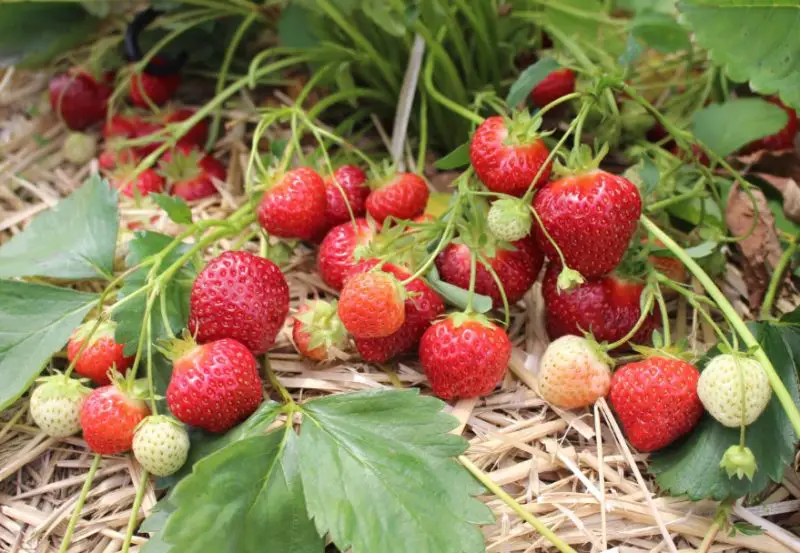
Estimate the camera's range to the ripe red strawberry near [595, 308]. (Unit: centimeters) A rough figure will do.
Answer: 42 cm
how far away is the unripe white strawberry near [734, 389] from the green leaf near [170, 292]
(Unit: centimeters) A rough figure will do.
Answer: 18 cm
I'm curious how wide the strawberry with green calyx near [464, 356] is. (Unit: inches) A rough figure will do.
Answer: 1 in
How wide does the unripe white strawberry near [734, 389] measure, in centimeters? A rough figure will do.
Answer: 2 cm
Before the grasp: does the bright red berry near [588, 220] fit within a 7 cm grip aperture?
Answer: yes
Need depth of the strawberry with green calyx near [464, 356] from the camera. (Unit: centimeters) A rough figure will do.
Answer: 40 cm
